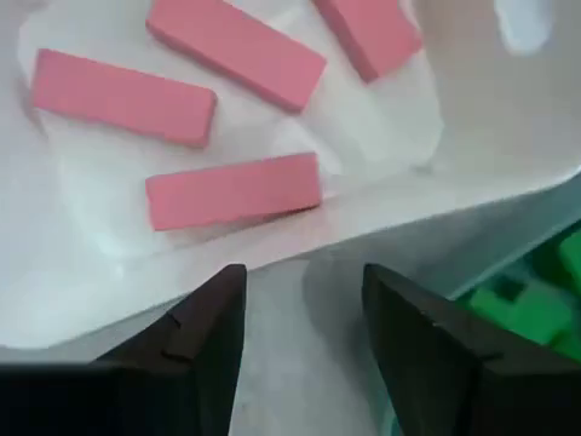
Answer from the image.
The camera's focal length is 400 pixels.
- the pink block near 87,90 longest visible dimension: 8.2 cm
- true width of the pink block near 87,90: 2.4 cm
